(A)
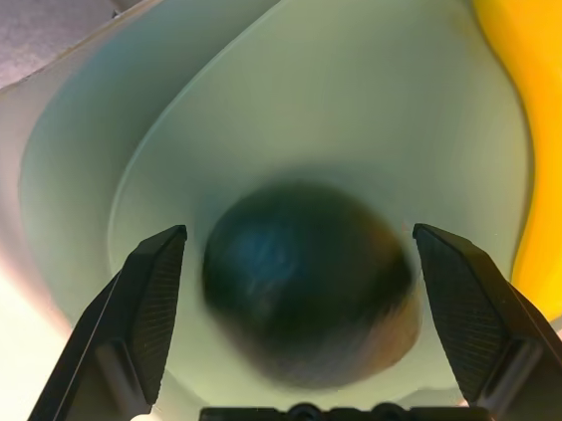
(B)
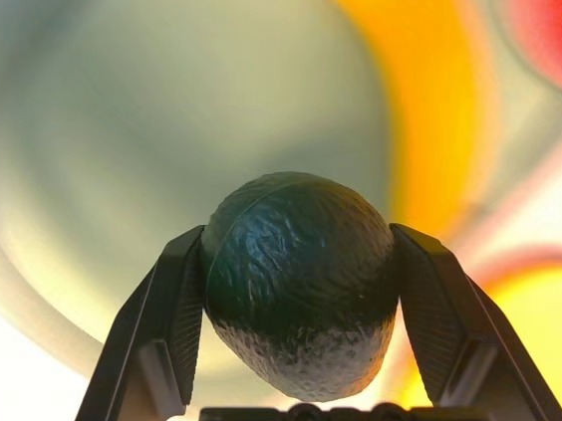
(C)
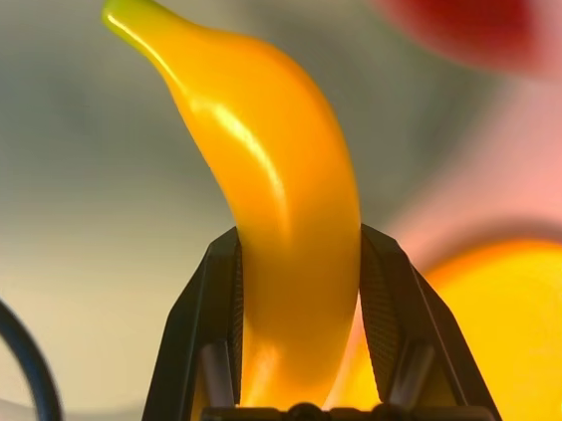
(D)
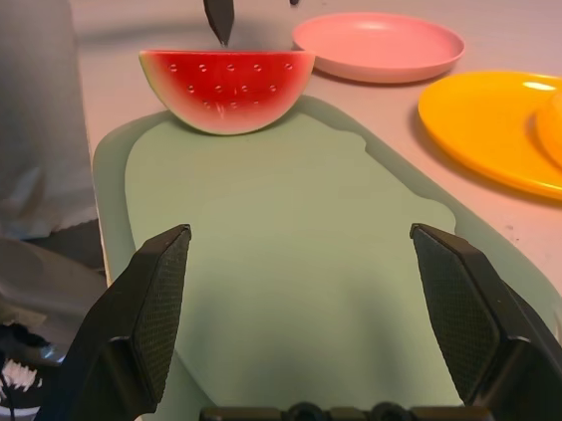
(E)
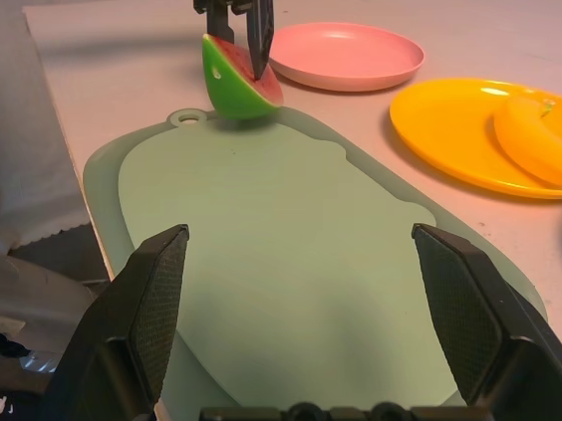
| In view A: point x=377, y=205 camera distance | 15.7 centimeters |
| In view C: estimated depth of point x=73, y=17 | 14.9 centimeters |
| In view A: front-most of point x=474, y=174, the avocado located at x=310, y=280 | the avocado located at x=310, y=280 |
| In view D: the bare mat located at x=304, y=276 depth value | 21.9 centimeters |
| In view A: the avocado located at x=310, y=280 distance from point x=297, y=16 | 8.9 centimeters |
